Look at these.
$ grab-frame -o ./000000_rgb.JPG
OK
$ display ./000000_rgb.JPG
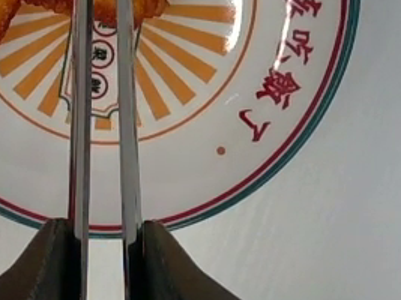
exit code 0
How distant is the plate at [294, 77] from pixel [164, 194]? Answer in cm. Approximately 7.5 cm.
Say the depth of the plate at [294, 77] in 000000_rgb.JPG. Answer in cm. Approximately 24.9 cm.
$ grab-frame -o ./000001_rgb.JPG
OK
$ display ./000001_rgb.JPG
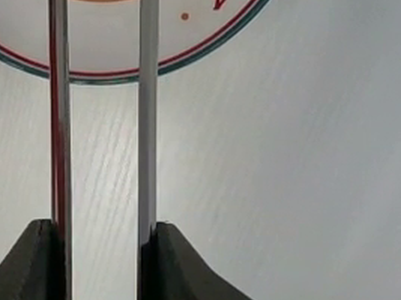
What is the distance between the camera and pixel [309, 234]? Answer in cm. Approximately 34.9 cm.
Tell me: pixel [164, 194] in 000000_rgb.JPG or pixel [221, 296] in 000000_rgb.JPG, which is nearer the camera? Pixel [221, 296] in 000000_rgb.JPG.
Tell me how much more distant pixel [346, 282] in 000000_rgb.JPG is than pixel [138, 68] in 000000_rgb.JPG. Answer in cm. Approximately 5.1 cm.
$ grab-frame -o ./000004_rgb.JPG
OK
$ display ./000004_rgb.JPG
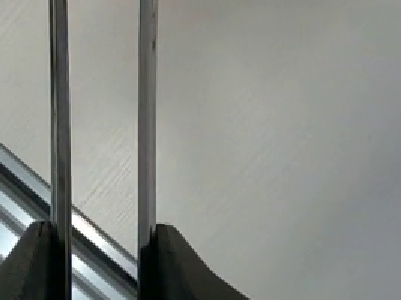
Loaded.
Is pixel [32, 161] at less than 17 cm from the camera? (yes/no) No.
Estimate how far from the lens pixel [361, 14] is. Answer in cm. Approximately 39.6 cm.
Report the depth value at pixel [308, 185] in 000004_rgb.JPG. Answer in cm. Approximately 41.7 cm.
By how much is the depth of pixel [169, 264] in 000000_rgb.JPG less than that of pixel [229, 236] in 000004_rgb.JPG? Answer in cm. 31.2 cm.
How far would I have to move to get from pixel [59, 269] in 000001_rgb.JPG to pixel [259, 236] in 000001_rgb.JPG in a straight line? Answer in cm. Approximately 23.4 cm.
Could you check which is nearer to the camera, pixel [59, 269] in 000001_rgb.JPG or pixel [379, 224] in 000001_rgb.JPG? Pixel [59, 269] in 000001_rgb.JPG.
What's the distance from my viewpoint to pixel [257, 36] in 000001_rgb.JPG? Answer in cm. Approximately 30.9 cm.
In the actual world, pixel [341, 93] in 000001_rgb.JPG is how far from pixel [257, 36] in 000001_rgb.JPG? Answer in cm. Approximately 5.4 cm.
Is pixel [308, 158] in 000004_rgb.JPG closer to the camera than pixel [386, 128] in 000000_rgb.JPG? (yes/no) No.
